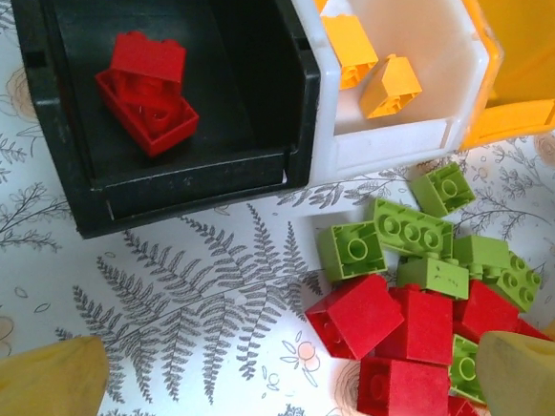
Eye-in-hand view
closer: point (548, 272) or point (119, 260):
Point (119, 260)
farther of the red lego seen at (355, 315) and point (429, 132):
Point (429, 132)
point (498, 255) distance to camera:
24 centimetres
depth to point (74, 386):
8 centimetres
